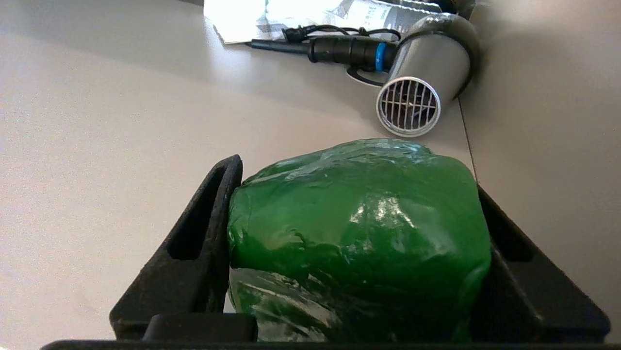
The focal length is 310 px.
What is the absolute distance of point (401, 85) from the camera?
25.1 centimetres

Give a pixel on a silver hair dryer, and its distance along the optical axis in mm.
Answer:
(422,93), 251 mm

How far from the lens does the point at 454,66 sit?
28.4 cm

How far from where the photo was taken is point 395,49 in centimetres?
32.4

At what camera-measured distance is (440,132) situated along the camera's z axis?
31.2 centimetres

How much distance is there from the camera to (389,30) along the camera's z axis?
0.382 m

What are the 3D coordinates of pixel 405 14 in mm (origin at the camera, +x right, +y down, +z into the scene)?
(117, -199, 392)

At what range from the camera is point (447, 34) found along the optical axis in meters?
0.293

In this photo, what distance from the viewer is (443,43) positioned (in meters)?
0.288

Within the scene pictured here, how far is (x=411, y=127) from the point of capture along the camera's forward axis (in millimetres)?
268
